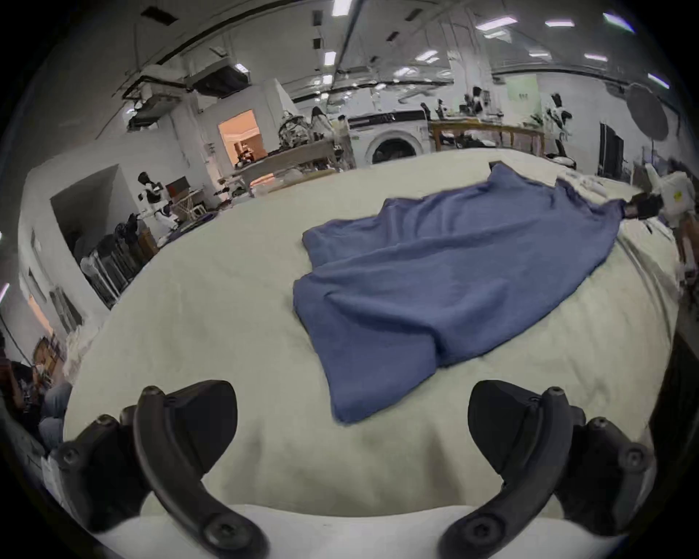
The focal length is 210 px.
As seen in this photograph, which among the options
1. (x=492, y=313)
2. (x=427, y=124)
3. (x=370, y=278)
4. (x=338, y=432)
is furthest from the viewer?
(x=427, y=124)

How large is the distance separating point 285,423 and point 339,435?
4.4 cm

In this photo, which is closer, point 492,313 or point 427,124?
point 492,313

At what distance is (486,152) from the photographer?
667 mm

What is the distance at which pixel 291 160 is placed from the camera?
4.439 feet

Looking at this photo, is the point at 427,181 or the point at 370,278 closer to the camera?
the point at 370,278

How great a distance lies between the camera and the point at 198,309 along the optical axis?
0.834 feet

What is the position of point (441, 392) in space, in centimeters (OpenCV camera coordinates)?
(7.0, 8.5, 13.2)

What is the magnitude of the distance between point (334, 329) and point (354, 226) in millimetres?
186

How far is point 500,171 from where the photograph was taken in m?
0.360

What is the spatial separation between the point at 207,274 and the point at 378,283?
12.12 inches

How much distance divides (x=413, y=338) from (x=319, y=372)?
0.279 feet

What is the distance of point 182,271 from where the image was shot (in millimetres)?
363

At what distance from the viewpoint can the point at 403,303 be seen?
194mm

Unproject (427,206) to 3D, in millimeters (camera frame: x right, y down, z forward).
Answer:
(130, -123, 319)

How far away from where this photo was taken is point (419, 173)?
19.86 inches

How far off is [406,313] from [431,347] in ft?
0.121

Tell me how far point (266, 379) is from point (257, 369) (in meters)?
0.016

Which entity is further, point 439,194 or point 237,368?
point 439,194

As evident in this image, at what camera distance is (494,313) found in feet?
0.546

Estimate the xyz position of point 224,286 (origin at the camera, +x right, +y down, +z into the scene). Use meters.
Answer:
(-0.193, 0.009, 0.282)

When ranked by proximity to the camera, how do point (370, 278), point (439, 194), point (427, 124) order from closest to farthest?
1. point (370, 278)
2. point (439, 194)
3. point (427, 124)

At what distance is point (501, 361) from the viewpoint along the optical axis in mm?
135
